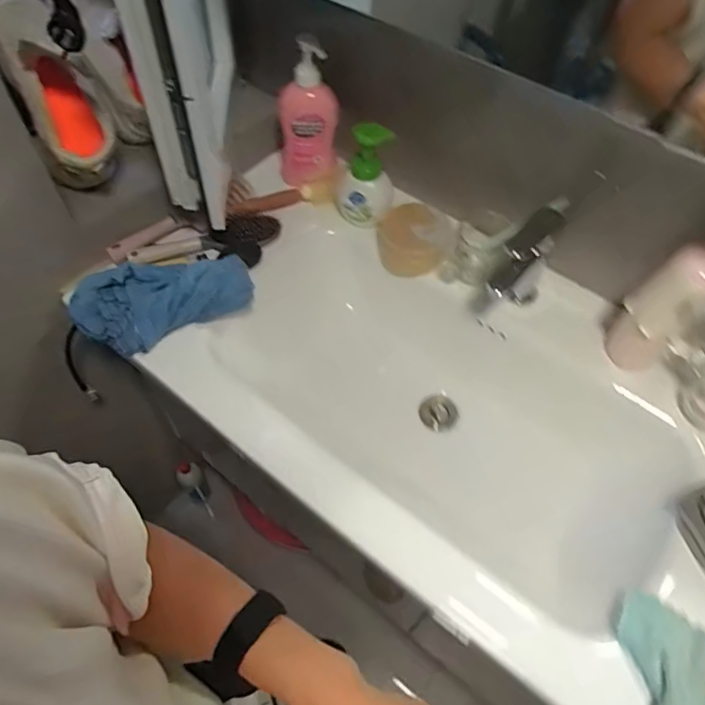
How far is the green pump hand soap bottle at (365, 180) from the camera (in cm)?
81.1
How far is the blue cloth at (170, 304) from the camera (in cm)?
74.0
